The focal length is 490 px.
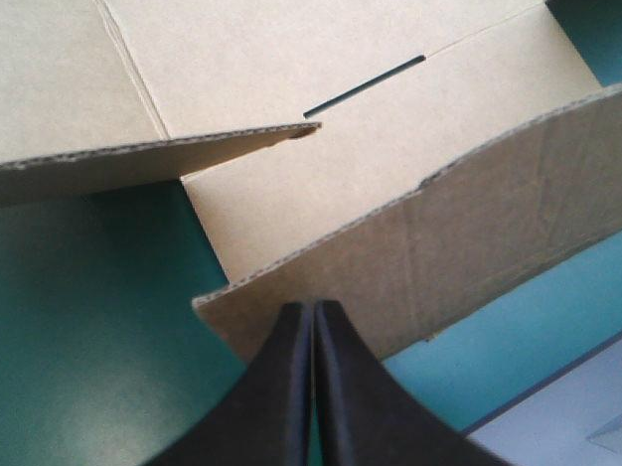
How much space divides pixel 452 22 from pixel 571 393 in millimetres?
162

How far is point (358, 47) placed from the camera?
219mm

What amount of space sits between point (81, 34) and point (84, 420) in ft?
0.545

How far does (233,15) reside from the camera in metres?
0.224

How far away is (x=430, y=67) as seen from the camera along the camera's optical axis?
217 mm

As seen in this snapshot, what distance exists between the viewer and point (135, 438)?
19.3 cm

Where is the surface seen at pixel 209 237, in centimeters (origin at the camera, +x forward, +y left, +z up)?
(20.5, 4.3, -0.2)

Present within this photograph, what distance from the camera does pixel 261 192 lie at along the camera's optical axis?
20.9 centimetres

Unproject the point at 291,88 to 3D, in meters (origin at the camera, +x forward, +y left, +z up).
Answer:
(0.217, 0.009, 0.065)

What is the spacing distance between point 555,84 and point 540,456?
0.151 meters

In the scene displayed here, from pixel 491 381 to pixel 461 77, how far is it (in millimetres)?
127

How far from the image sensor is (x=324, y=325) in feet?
0.336

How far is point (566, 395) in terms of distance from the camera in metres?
0.190

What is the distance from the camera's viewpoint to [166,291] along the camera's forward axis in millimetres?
202

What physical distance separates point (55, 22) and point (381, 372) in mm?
223

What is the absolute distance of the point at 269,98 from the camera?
216mm

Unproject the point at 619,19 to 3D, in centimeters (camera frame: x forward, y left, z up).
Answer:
(21.8, -13.8, 9.6)

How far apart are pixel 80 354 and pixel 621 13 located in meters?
0.274
